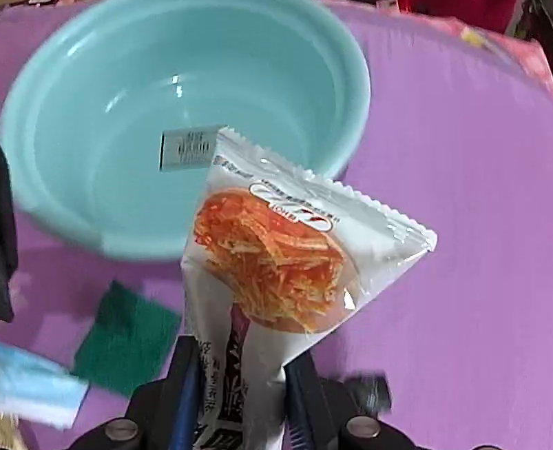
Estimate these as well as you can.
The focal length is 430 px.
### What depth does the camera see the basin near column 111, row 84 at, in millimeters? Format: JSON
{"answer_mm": 357}

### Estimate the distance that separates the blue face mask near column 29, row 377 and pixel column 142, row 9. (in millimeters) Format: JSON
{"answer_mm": 320}

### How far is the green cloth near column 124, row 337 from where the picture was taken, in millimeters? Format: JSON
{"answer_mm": 278}

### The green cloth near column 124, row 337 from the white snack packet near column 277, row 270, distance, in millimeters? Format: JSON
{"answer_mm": 215}

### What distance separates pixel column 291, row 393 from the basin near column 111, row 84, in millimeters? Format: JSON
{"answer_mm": 349}

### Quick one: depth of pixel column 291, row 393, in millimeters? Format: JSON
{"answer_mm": 96}

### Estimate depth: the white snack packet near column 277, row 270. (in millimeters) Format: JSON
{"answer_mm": 104}

